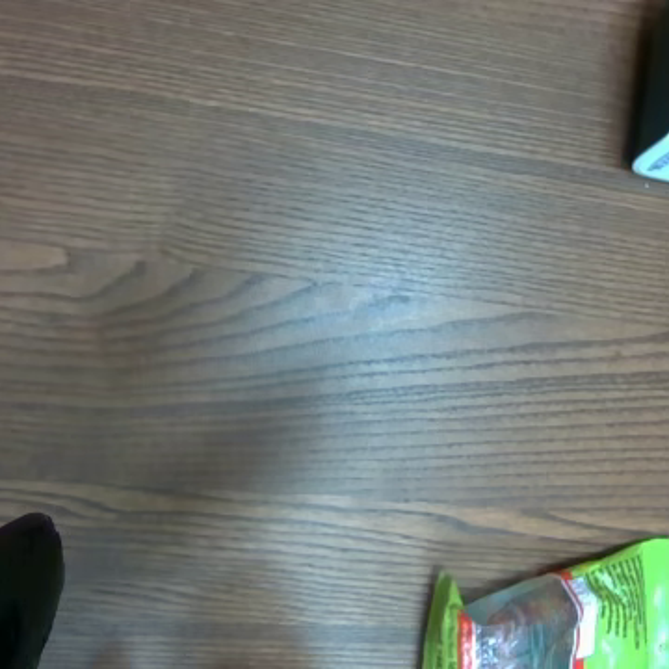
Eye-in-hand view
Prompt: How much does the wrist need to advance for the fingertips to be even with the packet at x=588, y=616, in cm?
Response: 17.1 centimetres

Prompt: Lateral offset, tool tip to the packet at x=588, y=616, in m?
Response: Right by 0.126 metres

